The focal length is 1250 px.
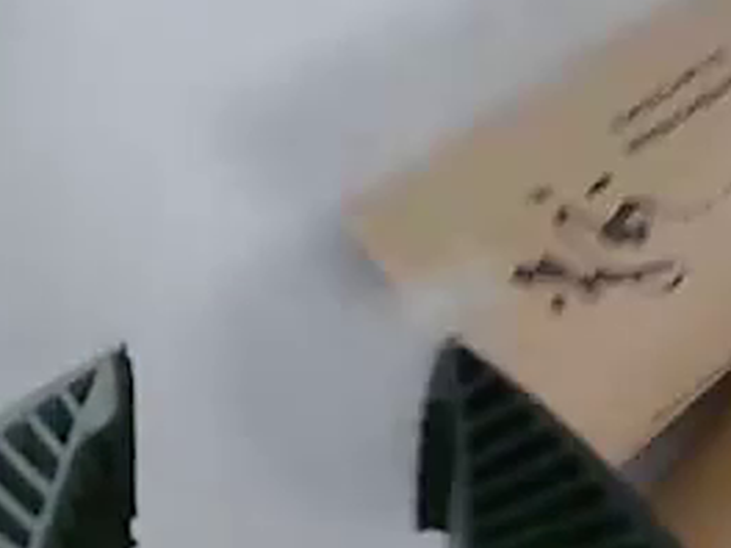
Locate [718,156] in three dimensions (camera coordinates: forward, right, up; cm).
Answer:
(21.4, 5.8, 2.0)

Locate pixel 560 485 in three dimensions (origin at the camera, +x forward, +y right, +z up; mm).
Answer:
(112, 16, -18)

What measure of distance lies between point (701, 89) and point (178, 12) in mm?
120

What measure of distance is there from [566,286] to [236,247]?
102mm

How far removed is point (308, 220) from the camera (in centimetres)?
28.4

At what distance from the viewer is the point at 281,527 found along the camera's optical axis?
0.293 meters

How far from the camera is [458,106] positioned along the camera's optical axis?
0.279 meters

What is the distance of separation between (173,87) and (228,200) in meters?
0.029

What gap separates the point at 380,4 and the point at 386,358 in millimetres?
79

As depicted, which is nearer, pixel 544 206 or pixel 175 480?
pixel 544 206

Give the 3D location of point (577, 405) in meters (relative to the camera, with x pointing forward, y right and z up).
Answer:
(0.204, 0.033, -0.020)

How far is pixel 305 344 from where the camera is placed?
288 mm

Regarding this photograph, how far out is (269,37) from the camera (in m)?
0.281

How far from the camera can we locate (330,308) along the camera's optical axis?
11.26 inches

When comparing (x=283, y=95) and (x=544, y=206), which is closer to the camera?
(x=544, y=206)

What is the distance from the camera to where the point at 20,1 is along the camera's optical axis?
0.286m

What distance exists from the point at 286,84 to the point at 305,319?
0.054m

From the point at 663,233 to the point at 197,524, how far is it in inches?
5.42

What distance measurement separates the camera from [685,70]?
0.222 meters

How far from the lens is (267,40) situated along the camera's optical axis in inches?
11.08
